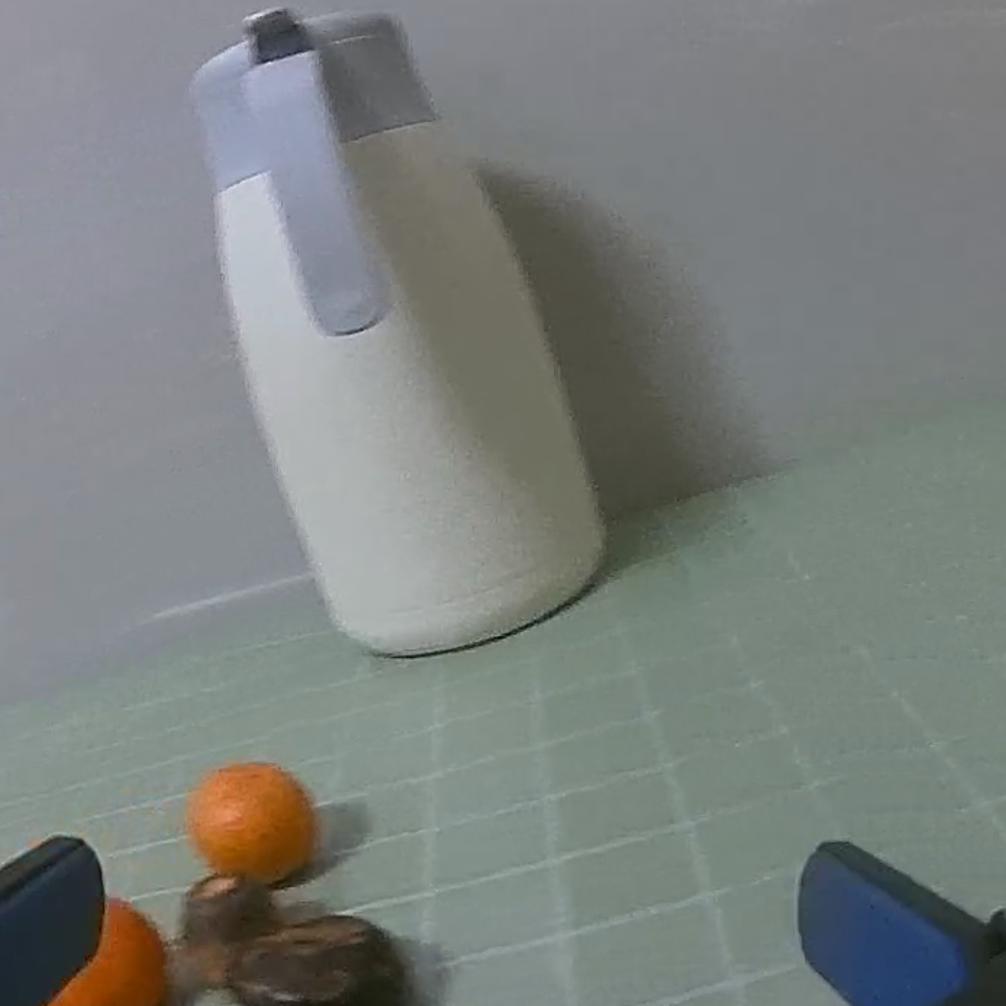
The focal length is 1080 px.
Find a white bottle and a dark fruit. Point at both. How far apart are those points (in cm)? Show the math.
White bottle: pixel (410, 410), depth ≈ 40.3 cm
Dark fruit: pixel (315, 980), depth ≈ 22.6 cm
Offset in the image plane ≈ 15.6 cm
Depth offset = 40.3 - 22.6 = 17.7 cm
Straight-line distance = sqrt(offset in the image plane^2 + depth offset^2) = sqrt(15.6^2 + 17.7^2) = 23.6 cm
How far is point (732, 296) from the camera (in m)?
0.504
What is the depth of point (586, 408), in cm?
52.6
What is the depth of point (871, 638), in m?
0.336
